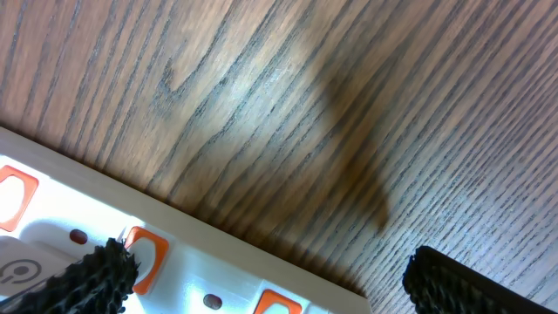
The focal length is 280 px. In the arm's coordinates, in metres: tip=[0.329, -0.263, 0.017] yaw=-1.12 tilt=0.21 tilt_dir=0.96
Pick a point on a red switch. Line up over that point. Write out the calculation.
Red switch: pixel (143, 253)
Where the gripper would land: (282, 225)
Error right in the image ≈ -0.050 m
Error up in the image ≈ -0.004 m
Image right, in the arm's axes = (cos(yaw), sin(yaw)) = (cos(-1.12), sin(-1.12)) = (0.436, -0.900)
Image up, in the arm's axes = (-sin(yaw), cos(yaw)) = (0.900, 0.436)
Move = error right * image right + error up * image up = -0.050 * (0.436, -0.900) + (-0.004) * (0.900, 0.436) = (-0.025, 0.043) m
Target = tip + move = (0.329, -0.263) + (-0.025, 0.043) = (0.304, -0.220) m
Length of the move = sqrt((-0.025)^2 + 0.043^2) = 0.050 m
Lined up to begin with (within 0.02 m)? 0.050 >= 0.02, so no
